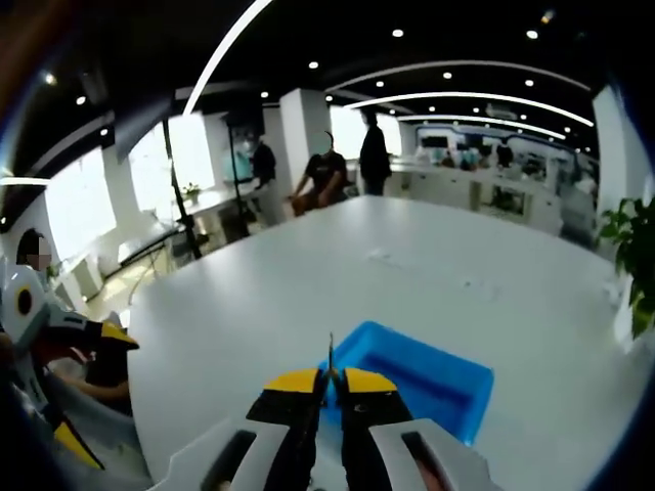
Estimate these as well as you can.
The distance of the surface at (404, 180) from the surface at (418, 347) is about 3.423 meters.
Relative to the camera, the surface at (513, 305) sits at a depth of 0.294 meters.
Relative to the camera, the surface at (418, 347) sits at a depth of 0.218 meters.
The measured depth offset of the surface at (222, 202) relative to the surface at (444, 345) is 1.579 meters.
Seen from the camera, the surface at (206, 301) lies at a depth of 0.418 meters.
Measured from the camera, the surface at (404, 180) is 3.149 meters away.
